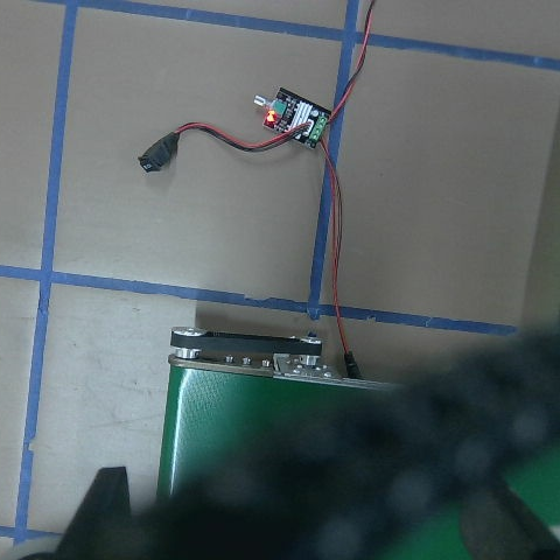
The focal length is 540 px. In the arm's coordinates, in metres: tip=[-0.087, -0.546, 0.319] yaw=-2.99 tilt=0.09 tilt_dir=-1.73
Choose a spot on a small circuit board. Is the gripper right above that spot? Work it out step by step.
Small circuit board: at (288, 110)
Where the gripper would land: (289, 476)
Gap right in the image ≈ 0.032 m
Gap up in the image ≈ 0.195 m
Image right, in the arm's axes = (cos(yaw), sin(yaw)) = (cos(-2.99), sin(-2.99)) = (-0.989, -0.151)
Image up, in the arm's axes = (-sin(yaw), cos(yaw)) = (0.151, -0.989)
Move = gap right · image right + gap up · image up = 0.032 · (-0.989, -0.151) + 0.195 · (0.151, -0.989) = (-0.002, -0.198) m
Goal = tip + move = (-0.087, -0.546) + (-0.002, -0.198) = (-0.089, -0.744) m
Distance to move = √((-0.002)² + (-0.198)²) = 0.198 m
Lined up (within 0.02 m)? 0.198 ≥ 0.02, so no
